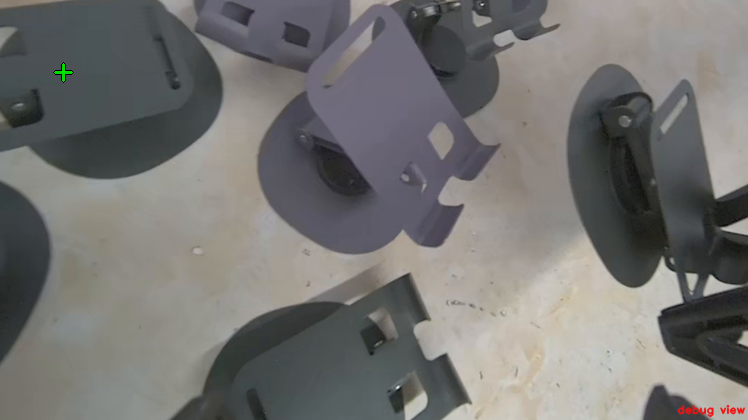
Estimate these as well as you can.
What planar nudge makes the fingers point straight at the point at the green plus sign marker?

0.143 m left, then 0.025 m up

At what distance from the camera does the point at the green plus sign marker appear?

0.189 m

